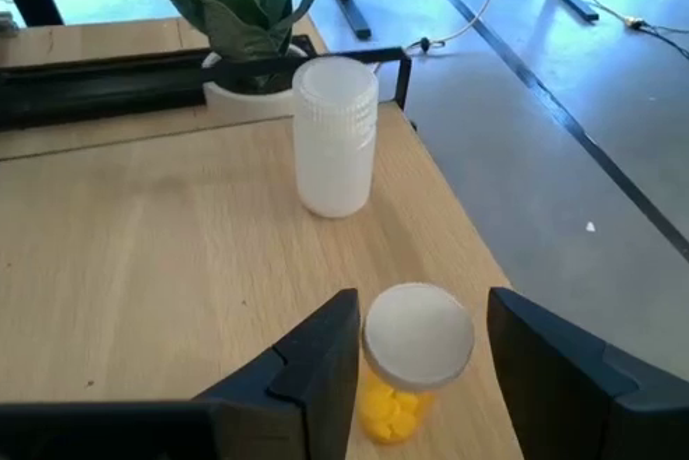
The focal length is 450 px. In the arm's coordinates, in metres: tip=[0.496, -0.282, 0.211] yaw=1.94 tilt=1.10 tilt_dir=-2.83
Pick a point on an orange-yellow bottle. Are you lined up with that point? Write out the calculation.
Orange-yellow bottle: pixel (417, 327)
Where the gripper would land if lowered vertically: (430, 308)
Gap right in the picture ~ -0.003 m
Gap up in the picture ~ -0.004 m
Picture right, in the arm's axes = (cos(yaw), sin(yaw)) = (cos(1.94), sin(1.94)) = (-0.361, 0.933)
Picture up, in the arm's axes = (-sin(yaw), cos(yaw)) = (-0.933, -0.361)
Move = gap right * picture right + gap up * picture up = -0.003 * (-0.361, 0.933) + (-0.004) * (-0.933, -0.361) = (0.005, -0.001) m
Goal = tip + move = (0.496, -0.282) + (0.005, -0.001) = (0.501, -0.283) m
Distance to move = sqrt(0.005**2 + (-0.001)**2) = 0.005 m
Lined up (within 0.02 m)? 0.005 < 0.02, so yes
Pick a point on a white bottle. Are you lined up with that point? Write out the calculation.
White bottle: pixel (333, 83)
Where the gripper would land if lowered vertically: (430, 308)
Gap right in the picture ~ -0.031 m
Gap up in the picture ~ 0.092 m
Picture right, in the arm's axes = (cos(yaw), sin(yaw)) = (cos(1.94), sin(1.94)) = (-0.361, 0.933)
Picture up, in the arm's axes = (-sin(yaw), cos(yaw)) = (-0.933, -0.361)
Move = gap right * picture right + gap up * picture up = -0.031 * (-0.361, 0.933) + 0.092 * (-0.933, -0.361) = (-0.075, -0.062) m
Goal = tip + move = (0.496, -0.282) + (-0.075, -0.062) = (0.421, -0.344) m
Distance to move = sqrt((-0.075)**2 + (-0.062)**2) = 0.097 m
Lined up (within 0.02 m)? 0.097 >= 0.02, so no
